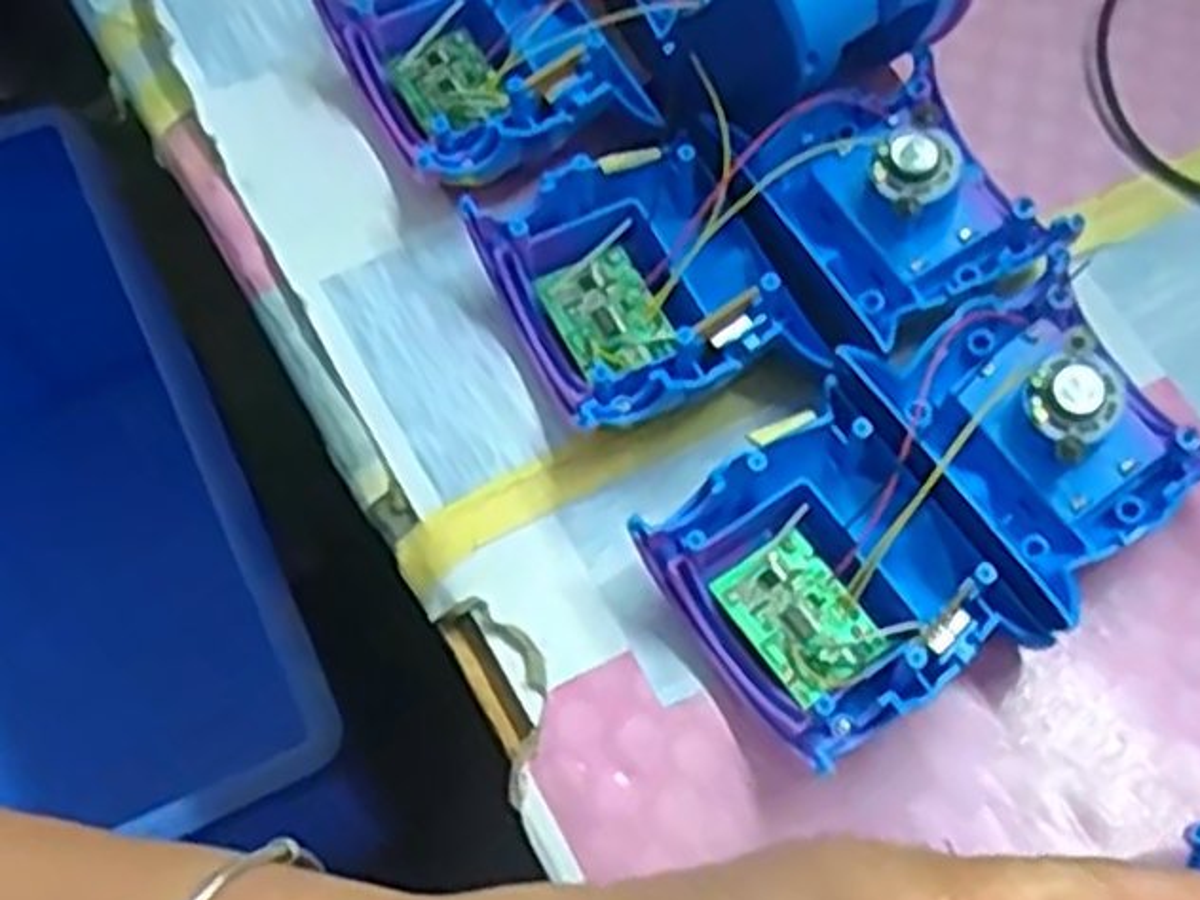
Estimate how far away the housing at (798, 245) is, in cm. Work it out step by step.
Edges: (552, 389), (1078, 222)
Actual size: about 16.7 cm
Size in pixels = sqrt((1078 - 552)^2 + (389 - 222)^2) = 552 px
Focal length: about 1280 px
Distance from the camera = focal length * actual size / size in pixels = 1280 * 16.7 / 552 = 38.7 cm
